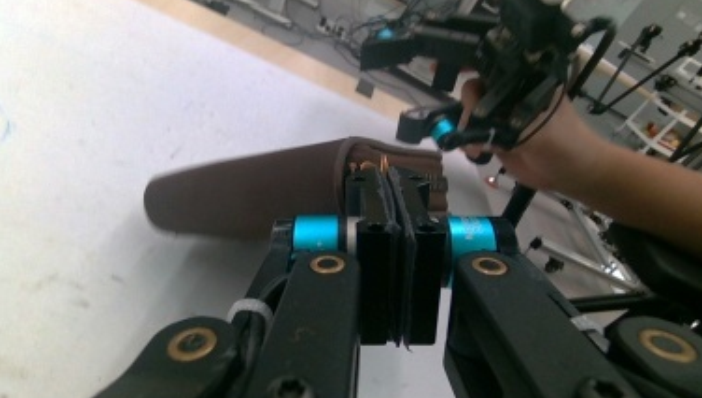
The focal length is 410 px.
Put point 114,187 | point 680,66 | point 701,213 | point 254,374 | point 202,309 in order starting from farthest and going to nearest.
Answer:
point 680,66, point 701,213, point 114,187, point 202,309, point 254,374

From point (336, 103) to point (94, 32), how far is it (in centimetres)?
19.5

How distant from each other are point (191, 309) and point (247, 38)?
0.347 meters

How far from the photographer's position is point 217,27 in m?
0.412

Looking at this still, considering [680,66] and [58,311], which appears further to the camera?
[680,66]

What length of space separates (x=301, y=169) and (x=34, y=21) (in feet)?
0.810

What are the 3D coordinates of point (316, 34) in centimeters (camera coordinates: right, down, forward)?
(-21.8, -102.8, 252.7)

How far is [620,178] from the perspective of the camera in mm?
287

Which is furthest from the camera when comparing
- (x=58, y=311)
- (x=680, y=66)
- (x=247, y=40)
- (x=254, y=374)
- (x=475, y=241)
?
(x=680, y=66)

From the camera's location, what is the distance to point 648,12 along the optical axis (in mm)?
2377

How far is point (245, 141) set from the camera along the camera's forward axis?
26.6cm

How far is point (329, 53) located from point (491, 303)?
247.8 cm

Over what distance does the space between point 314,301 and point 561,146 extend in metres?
0.271

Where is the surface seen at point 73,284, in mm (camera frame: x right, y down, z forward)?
(-102, 32, 147)

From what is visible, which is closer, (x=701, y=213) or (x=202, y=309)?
(x=202, y=309)

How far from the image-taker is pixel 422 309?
8.6cm

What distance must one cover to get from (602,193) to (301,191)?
0.256 meters

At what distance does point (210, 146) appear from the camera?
245mm

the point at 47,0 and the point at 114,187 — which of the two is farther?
the point at 47,0

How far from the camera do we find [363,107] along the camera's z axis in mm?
396

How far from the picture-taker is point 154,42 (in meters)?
0.308

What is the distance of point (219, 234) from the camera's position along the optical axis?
161mm

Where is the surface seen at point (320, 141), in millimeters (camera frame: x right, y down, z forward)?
(-24, -44, 311)
